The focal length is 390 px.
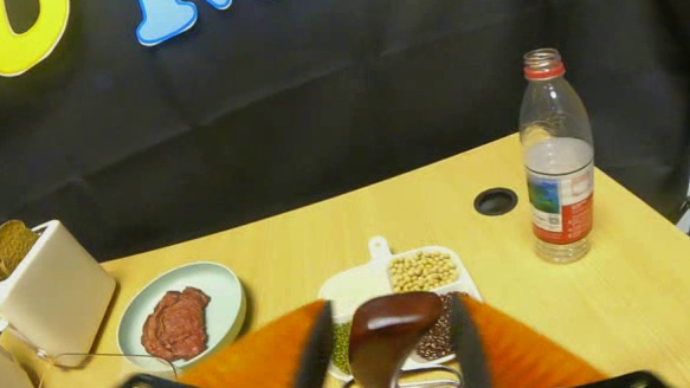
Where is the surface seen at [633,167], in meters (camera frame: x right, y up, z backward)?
(0.535, 0.037, -0.561)

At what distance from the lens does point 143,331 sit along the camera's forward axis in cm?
41.6

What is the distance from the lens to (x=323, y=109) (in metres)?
0.597

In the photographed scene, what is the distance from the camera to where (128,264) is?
624mm

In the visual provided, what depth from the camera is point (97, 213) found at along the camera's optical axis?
2.236ft

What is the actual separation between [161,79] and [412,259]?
503mm

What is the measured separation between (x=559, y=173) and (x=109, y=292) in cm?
64.6

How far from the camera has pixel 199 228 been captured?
70.6 centimetres

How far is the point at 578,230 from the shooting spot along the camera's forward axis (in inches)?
11.41

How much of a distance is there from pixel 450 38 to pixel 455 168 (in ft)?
0.787

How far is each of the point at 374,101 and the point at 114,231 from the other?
618 mm

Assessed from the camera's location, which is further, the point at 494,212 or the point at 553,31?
the point at 553,31

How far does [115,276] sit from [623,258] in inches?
29.85

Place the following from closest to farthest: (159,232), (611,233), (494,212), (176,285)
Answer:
(611,233) → (494,212) → (176,285) → (159,232)

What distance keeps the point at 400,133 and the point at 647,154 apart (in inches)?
18.64

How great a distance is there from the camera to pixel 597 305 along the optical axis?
0.258 meters

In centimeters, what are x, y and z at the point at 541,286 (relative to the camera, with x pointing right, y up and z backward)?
(17.4, -10.2, -30.5)

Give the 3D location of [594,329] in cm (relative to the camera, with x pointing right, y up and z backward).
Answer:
(19.4, -13.4, -24.2)

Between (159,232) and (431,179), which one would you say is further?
(159,232)

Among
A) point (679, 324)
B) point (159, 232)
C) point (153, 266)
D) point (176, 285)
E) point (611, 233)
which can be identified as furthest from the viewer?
point (159, 232)

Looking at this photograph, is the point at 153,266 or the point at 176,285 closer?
the point at 176,285

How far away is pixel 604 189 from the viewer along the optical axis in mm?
365

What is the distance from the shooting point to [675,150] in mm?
508
